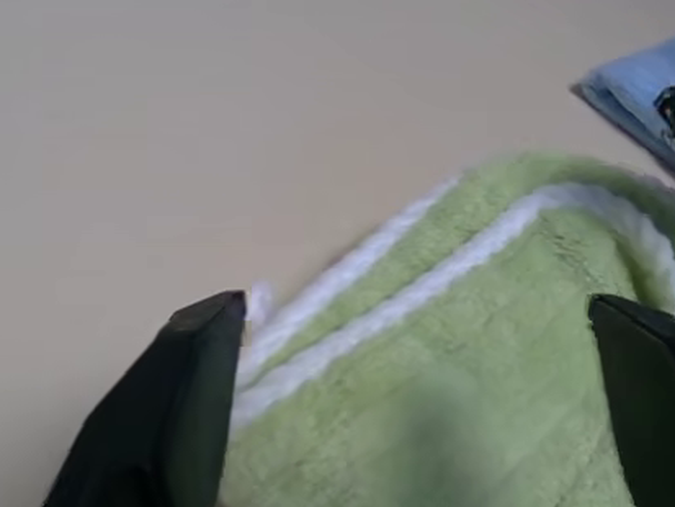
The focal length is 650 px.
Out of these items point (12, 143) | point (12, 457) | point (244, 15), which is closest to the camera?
point (12, 457)

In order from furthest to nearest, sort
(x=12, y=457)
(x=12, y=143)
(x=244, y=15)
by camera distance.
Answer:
(x=244, y=15) → (x=12, y=143) → (x=12, y=457)

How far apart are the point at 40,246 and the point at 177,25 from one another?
0.592 feet

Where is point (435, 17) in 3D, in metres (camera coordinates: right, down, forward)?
(0.074, -0.177, 0.480)

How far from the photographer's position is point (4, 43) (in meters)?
0.317

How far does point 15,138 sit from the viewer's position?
27.8 cm

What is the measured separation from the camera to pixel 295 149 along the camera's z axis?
32.7 centimetres

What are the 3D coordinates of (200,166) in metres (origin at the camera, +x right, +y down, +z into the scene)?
(-0.063, -0.040, 0.299)

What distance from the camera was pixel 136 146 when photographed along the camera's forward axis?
296 millimetres

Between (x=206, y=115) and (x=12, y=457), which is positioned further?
(x=206, y=115)

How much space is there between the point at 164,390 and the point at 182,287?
0.539 ft

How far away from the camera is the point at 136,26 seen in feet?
1.177

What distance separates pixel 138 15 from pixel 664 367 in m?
0.351

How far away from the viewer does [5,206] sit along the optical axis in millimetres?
253

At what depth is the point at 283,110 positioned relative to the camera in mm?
346

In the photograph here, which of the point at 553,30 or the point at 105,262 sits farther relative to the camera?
the point at 553,30

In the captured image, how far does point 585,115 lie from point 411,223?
11.06 inches

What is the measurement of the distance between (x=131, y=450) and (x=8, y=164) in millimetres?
226

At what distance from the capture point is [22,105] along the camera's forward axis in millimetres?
293

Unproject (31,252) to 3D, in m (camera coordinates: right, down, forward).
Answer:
(-0.114, 0.000, 0.243)

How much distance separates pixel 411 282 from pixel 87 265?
122 millimetres

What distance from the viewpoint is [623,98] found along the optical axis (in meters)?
0.436
